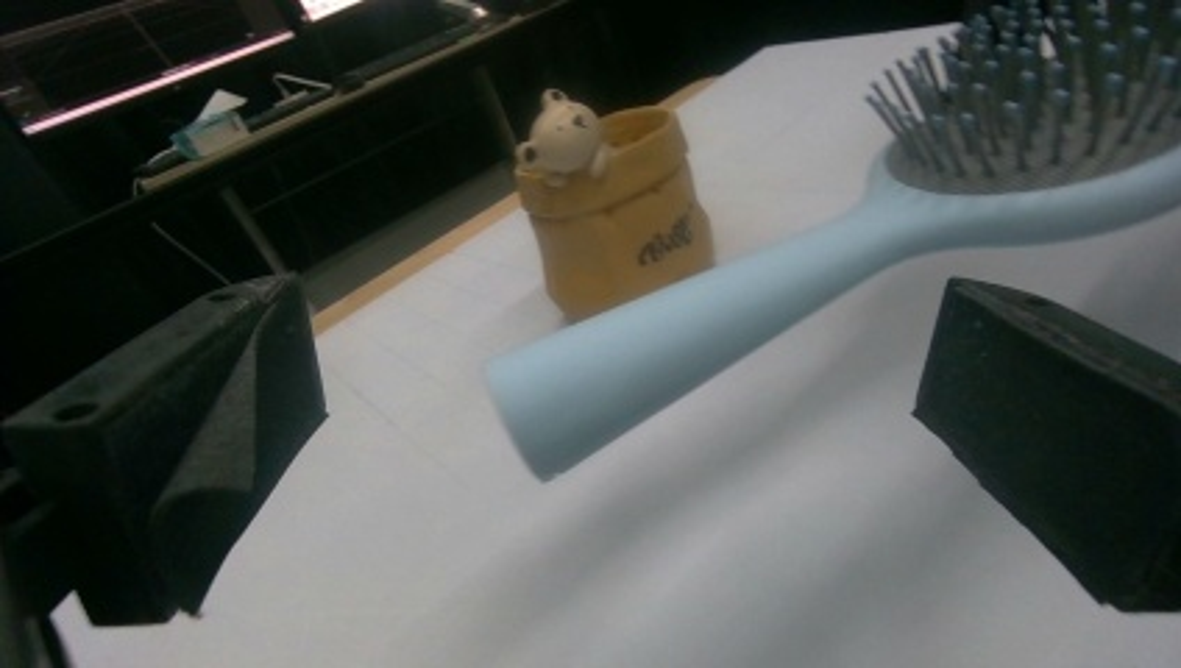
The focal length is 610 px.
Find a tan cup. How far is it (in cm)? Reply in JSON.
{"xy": [622, 224], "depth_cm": 25.1}
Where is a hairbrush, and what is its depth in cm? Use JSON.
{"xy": [1031, 157], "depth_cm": 13.4}
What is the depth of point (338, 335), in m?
0.388
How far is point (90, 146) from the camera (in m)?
1.309
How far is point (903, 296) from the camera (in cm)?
23.3
